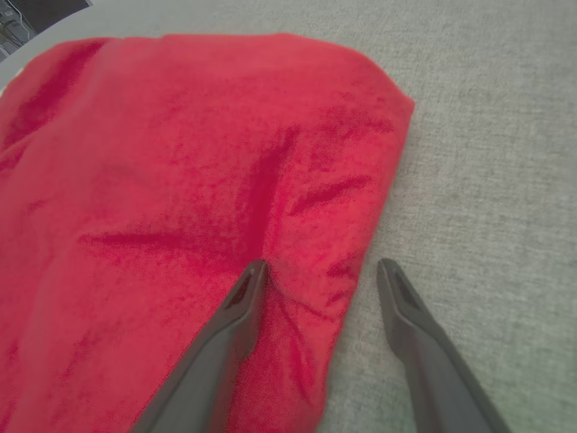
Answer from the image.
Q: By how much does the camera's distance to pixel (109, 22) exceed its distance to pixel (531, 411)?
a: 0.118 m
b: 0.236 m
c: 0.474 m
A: b
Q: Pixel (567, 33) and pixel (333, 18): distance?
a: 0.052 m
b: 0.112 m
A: b
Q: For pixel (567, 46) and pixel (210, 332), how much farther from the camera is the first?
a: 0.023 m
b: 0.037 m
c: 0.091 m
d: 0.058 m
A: b
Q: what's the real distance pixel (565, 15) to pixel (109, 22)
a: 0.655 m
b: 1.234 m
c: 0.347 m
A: c
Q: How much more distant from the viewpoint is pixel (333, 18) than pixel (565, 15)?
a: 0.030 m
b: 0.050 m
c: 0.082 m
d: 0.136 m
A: b
